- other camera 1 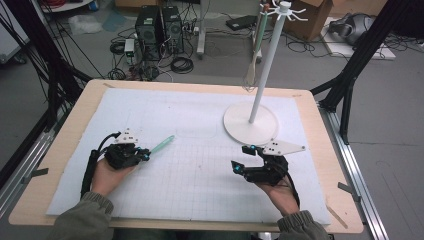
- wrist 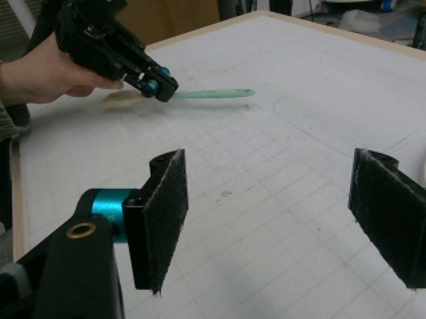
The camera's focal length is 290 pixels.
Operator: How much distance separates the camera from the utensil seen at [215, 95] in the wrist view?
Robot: The camera is 0.358 m from the utensil seen at [215, 95] in the wrist view.
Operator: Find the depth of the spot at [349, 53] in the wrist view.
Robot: I'd say 0.420 m.
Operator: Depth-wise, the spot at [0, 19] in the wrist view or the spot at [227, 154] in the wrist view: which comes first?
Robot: The closer one is the spot at [227, 154] in the wrist view.
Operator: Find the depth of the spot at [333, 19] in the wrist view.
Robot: Roughly 2.361 m from the viewpoint.
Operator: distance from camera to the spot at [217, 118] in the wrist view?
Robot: Roughly 0.348 m from the viewpoint.
